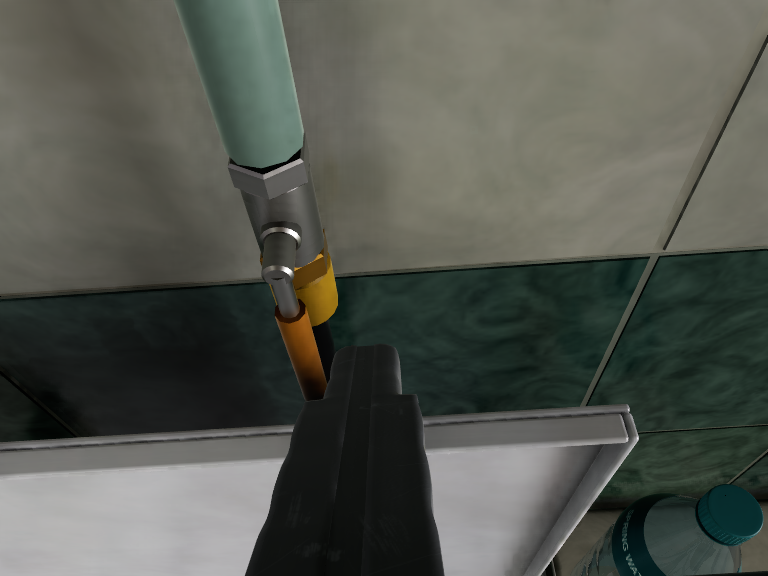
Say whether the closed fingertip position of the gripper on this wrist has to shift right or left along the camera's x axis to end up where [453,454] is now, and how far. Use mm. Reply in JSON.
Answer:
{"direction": "right", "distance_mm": 36}

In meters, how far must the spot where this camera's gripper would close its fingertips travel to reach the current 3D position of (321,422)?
0.06

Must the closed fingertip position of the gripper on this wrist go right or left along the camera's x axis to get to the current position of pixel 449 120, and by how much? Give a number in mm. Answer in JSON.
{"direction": "right", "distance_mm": 34}

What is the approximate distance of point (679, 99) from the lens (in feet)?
0.83

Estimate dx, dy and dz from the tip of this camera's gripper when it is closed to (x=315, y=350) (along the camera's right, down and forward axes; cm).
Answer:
(-2.5, -0.4, 5.6)

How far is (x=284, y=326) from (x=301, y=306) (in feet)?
0.04

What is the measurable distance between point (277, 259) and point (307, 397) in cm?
9.8

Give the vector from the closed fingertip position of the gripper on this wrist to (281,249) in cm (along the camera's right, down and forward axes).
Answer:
(-3.3, -4.5, 1.4)

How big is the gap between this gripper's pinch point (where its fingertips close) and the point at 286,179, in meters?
0.08

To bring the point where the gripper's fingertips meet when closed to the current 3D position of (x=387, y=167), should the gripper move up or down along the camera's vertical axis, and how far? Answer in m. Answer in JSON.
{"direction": "up", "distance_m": 0.087}

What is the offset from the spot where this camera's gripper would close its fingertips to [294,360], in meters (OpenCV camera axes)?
(-0.034, 0.001, 0.056)

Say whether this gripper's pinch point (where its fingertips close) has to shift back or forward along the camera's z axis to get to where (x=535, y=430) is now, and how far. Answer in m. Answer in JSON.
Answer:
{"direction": "forward", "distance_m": 0.028}

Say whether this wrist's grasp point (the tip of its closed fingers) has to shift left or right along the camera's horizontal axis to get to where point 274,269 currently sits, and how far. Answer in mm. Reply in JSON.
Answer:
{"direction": "left", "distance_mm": 34}

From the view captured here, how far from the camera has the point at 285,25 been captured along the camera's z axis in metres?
0.22

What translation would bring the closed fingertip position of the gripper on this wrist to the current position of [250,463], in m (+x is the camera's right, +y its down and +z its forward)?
(-0.047, 0.038, 0.027)

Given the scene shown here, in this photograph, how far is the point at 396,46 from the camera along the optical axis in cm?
22.8

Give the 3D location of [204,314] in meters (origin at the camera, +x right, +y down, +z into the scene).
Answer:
(-0.110, 0.016, 0.365)

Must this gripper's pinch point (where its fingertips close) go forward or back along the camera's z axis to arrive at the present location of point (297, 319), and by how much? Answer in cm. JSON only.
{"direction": "forward", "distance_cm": 3.2}

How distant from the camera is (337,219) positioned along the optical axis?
302 millimetres
